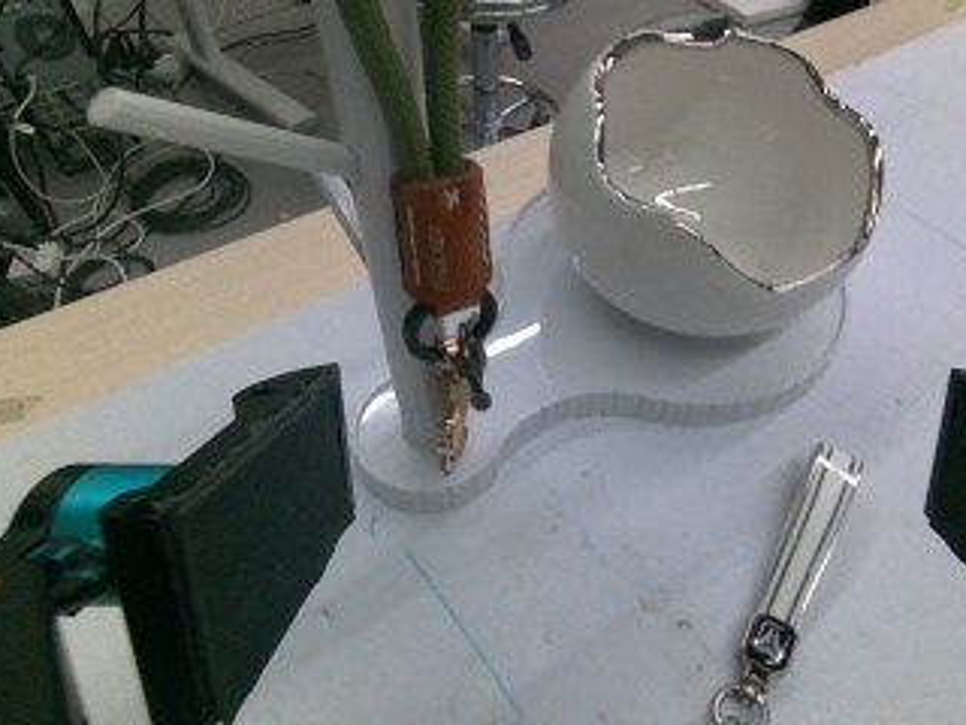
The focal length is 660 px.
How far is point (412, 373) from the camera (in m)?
0.21
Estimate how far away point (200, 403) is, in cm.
26.5
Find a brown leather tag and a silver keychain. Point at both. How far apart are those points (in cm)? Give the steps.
Brown leather tag: pixel (442, 212), depth ≈ 14.8 cm
Silver keychain: pixel (825, 496), depth ≈ 23.7 cm
Difference in the image plane ≈ 14.6 cm
Depth difference = 23.7 − 14.8 = 8.9 cm
Straight-line distance = √(difference in the image plane² + depth difference²) = √(14.6² + 8.9²) = 17.1 cm
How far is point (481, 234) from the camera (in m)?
0.16
